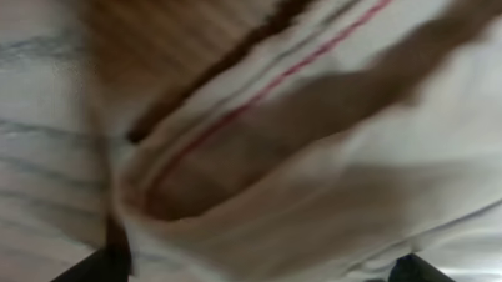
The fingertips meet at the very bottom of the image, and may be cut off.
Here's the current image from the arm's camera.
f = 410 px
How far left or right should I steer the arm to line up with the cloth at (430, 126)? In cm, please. 3.3 centimetres right
